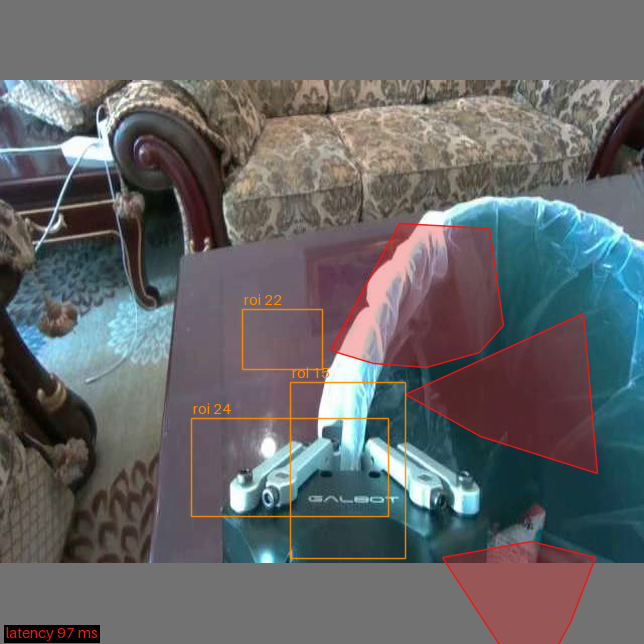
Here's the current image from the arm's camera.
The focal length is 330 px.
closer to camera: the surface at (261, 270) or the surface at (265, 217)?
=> the surface at (261, 270)
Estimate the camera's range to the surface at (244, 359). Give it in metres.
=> 0.63 meters
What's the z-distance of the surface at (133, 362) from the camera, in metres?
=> 1.33 meters
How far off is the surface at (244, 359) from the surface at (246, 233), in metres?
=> 0.68 meters
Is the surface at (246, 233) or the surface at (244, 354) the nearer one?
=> the surface at (244, 354)
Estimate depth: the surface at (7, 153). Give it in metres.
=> 1.21 meters
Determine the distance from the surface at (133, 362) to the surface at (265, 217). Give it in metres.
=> 0.71 meters
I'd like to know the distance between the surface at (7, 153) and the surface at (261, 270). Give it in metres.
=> 1.17 meters
